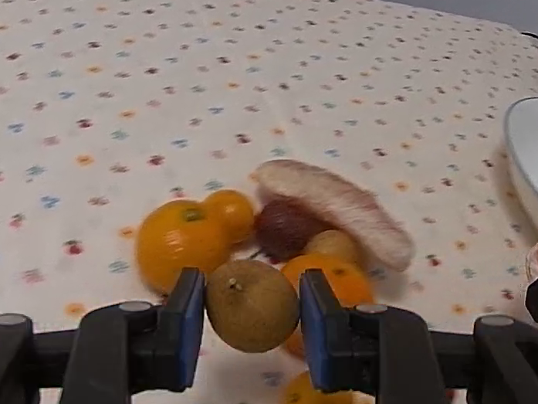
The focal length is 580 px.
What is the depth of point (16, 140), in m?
0.273
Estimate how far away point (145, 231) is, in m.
0.216
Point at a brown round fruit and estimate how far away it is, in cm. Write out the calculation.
Position in the image: (250, 300)
Edges: (252, 260), (252, 352)
Size in pixels = 352 - 260 = 92 px
Physical size: about 2.5 cm
Distance from the camera = focal length * physical size / size in pixels = 580 * 2.5 / 92 = 15.8 cm
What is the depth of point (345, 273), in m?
0.212
